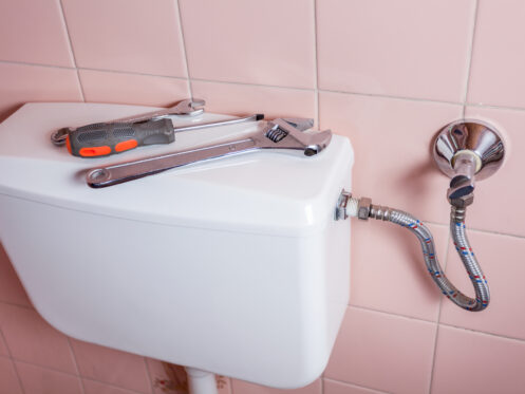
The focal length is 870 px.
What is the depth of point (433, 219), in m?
0.878
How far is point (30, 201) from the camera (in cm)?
84.0
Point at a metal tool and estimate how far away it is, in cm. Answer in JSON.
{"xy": [218, 150], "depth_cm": 81.4}
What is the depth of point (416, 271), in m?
0.918
